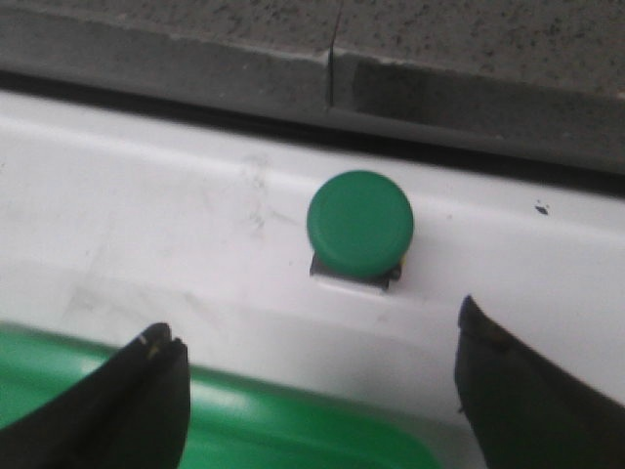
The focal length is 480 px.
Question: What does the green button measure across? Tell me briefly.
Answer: Side to side, the width of the green button is about 38 mm.

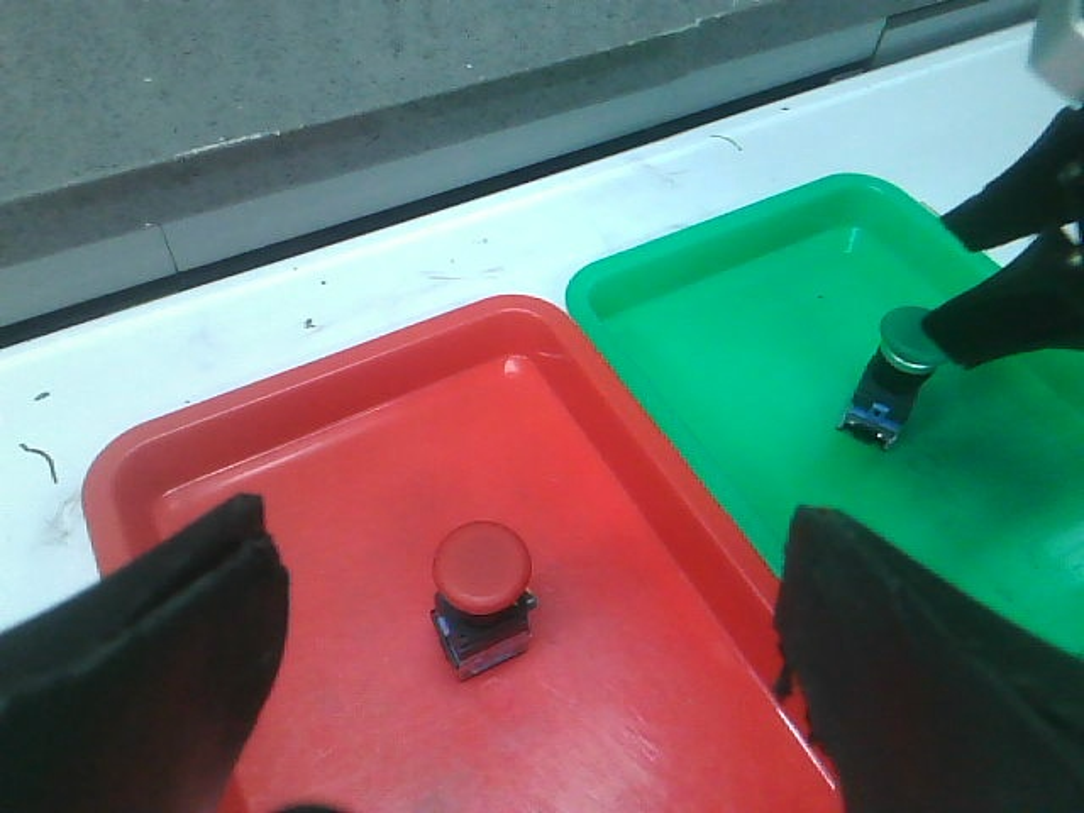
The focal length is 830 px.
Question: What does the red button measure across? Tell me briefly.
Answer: Side to side, the width of the red button is about 37 mm.

